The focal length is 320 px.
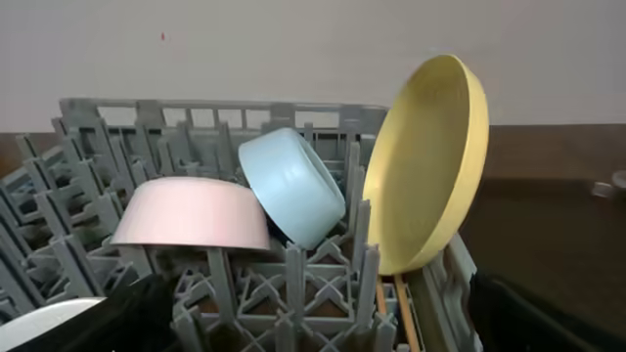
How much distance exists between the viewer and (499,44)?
562 mm

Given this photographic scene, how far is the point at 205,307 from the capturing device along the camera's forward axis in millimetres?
267

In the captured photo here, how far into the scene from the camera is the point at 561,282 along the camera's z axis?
302mm

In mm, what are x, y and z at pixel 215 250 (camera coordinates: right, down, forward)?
(-66, 49, 209)

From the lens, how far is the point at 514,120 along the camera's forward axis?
64.2 centimetres

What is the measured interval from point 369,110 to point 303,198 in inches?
8.81

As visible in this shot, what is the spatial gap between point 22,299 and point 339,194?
269mm

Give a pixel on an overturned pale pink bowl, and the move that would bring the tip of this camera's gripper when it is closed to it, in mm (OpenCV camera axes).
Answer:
(192,212), offset (-81, -10, 115)

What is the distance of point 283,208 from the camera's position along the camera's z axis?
0.24 metres

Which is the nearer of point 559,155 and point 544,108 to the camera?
point 559,155

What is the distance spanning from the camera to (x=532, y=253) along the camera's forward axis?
33.4 cm

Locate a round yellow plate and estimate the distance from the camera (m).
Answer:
(430, 167), 0.269 m

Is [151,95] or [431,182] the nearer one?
[431,182]

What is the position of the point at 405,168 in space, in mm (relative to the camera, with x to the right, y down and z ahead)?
(87, -8, 308)

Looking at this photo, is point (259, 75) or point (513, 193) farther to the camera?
point (259, 75)

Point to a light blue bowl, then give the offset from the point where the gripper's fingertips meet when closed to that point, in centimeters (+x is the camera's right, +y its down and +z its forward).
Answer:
(293, 186), offset (-1.6, -2.6, 15.1)

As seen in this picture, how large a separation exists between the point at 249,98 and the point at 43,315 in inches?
19.46

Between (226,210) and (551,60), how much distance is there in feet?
2.17

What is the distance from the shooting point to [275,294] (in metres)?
0.27

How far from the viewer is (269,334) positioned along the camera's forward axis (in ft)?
0.78
